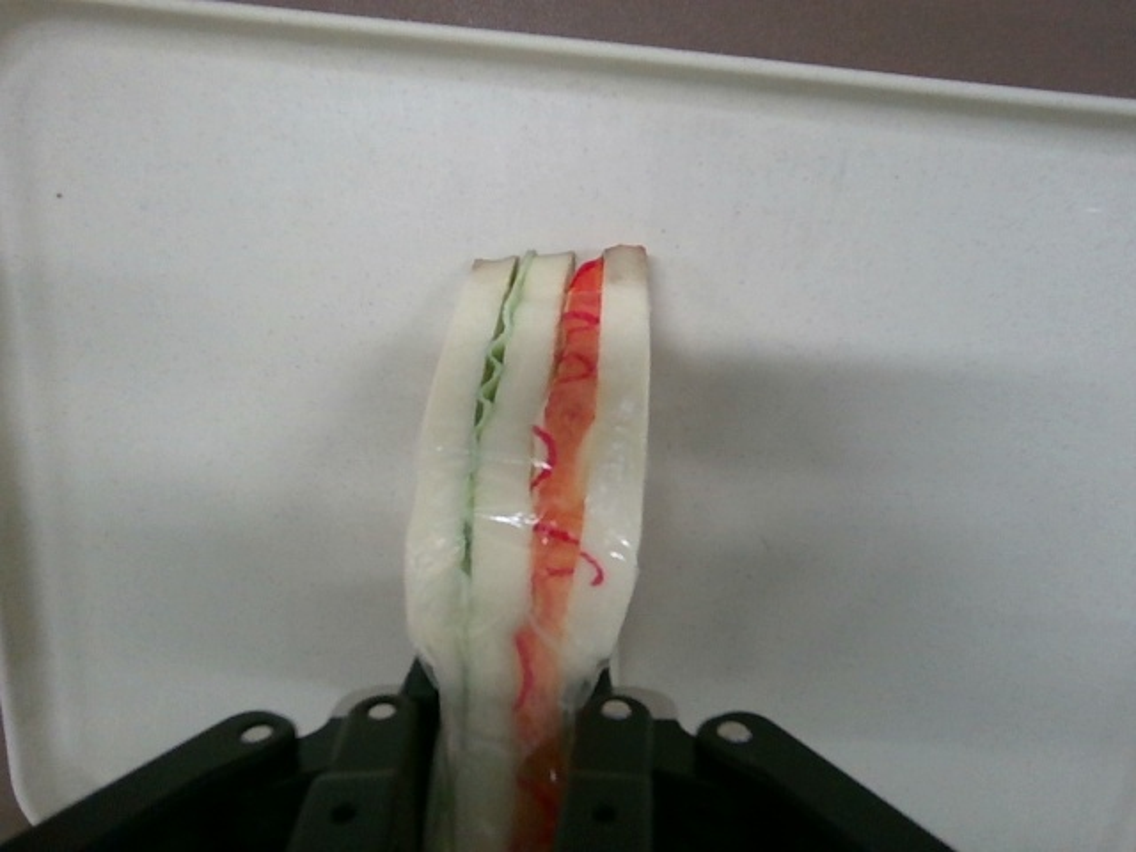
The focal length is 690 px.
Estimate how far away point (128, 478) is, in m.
0.207
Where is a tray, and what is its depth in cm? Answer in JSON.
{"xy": [923, 442], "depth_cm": 19.6}
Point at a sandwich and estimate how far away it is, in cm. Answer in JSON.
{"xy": [528, 533], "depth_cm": 12.9}
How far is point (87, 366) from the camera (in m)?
0.198
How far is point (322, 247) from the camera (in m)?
0.187
